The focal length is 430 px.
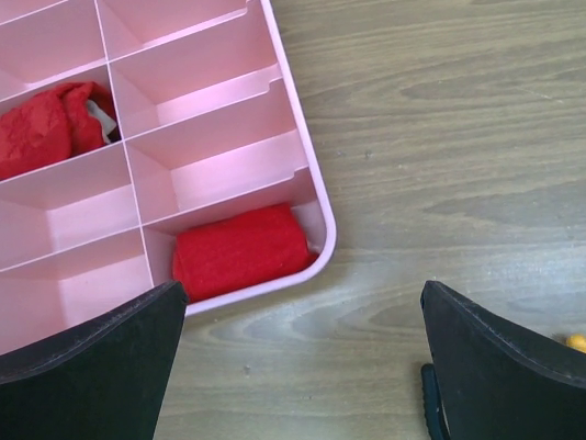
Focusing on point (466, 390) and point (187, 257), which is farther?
point (187, 257)

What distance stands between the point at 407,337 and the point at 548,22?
0.859ft

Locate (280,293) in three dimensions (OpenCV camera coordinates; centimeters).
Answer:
(-0.9, 5.5, 31.9)

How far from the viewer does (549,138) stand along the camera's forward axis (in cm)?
30.4

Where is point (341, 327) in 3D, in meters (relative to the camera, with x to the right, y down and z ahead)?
(0.035, 0.078, 0.306)

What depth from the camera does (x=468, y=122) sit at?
0.317m

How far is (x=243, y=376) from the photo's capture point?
31.3 centimetres

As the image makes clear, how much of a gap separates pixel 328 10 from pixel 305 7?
2.0cm

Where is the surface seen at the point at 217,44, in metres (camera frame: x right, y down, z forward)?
(-0.053, -0.125, 0.314)

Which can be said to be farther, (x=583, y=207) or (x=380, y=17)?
(x=380, y=17)

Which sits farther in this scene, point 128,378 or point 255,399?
point 255,399

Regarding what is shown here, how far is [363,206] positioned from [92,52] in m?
0.259

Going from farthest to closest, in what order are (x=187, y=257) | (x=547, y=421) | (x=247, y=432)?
(x=247, y=432)
(x=187, y=257)
(x=547, y=421)

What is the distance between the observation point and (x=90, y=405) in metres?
0.091

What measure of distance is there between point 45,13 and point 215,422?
1.065 feet

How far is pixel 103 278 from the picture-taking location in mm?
344

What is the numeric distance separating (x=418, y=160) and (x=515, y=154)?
0.070 m

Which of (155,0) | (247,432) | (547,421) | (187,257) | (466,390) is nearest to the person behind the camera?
(547,421)

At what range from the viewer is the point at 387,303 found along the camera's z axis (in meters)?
0.303

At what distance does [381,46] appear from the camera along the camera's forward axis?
342 millimetres

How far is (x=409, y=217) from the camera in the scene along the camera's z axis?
0.312 meters

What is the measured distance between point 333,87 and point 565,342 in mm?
252

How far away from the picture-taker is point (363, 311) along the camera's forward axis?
12.02 inches
